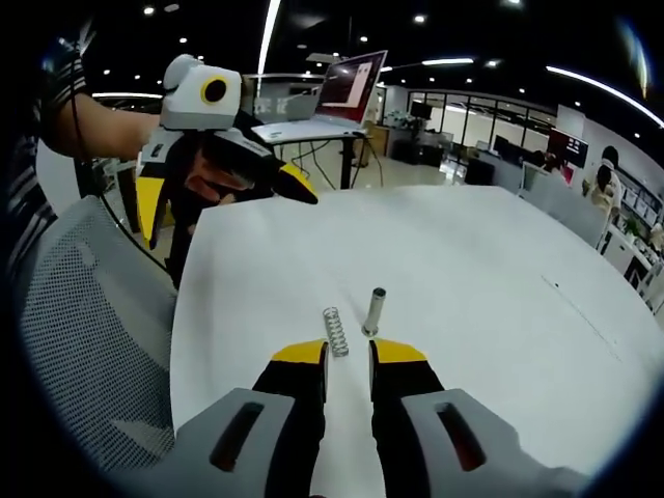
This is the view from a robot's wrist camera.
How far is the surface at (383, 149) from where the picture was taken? The depth is 471.4 centimeters.
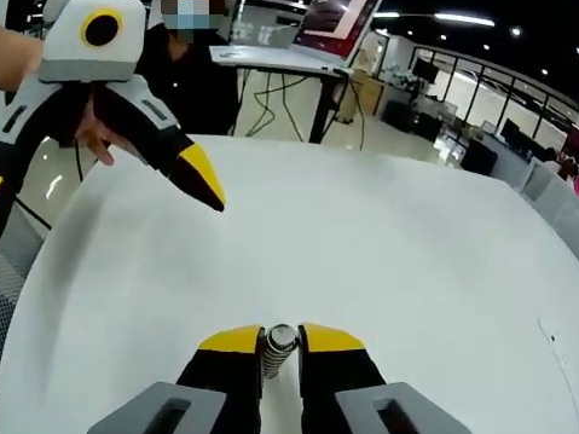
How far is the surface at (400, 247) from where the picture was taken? The depth is 27.6 centimeters.
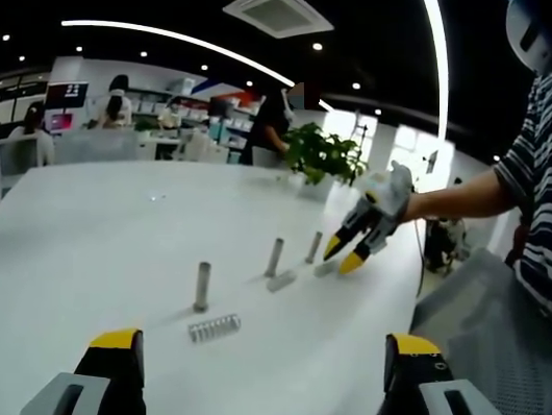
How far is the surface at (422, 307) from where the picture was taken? The depth is 31.5 centimeters.
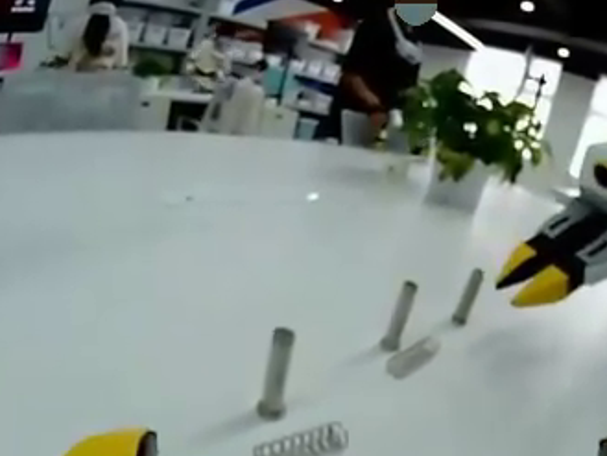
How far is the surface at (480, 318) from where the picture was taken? The depth is 37.2 centimeters.
